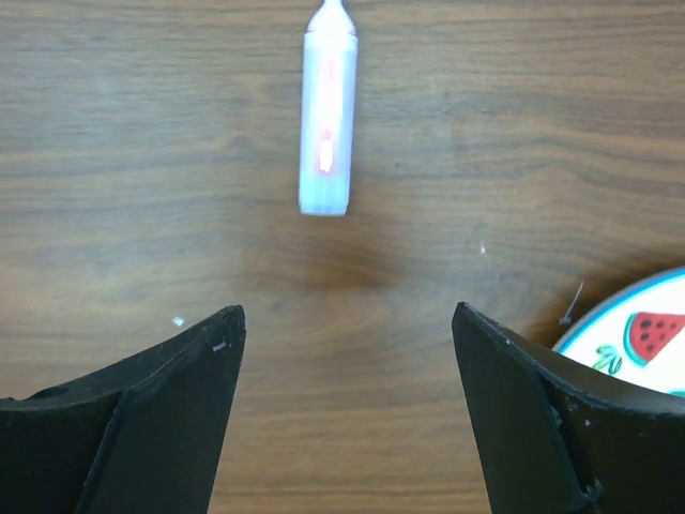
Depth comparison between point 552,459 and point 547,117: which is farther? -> It would be point 547,117.
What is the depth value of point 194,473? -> Roughly 10.3 cm.
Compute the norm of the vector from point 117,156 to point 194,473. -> 16.0 cm or so.
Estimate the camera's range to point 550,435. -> Maybe 7.5 cm.
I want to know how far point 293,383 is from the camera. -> I'd estimate 23.3 cm.
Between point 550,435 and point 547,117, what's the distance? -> Straight line: 17.6 cm.
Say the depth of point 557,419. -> It's about 7.3 cm away.
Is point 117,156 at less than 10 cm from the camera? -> nope
